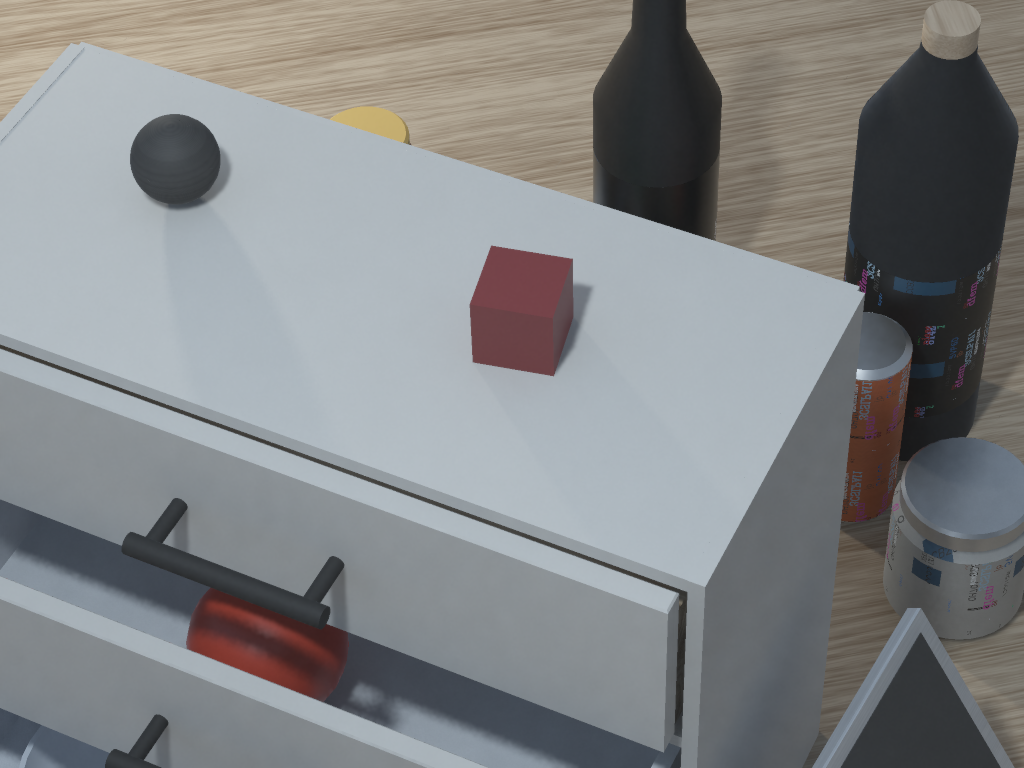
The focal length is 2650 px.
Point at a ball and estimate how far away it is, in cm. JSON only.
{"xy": [175, 159], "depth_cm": 123.8}
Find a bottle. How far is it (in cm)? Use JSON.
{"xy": [934, 216], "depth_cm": 145.8}
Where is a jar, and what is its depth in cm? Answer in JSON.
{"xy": [958, 537], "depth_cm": 145.2}
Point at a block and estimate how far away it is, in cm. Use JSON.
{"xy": [522, 310], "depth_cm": 116.4}
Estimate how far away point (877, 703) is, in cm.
128.1
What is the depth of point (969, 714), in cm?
133.4
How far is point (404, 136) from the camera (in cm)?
162.5
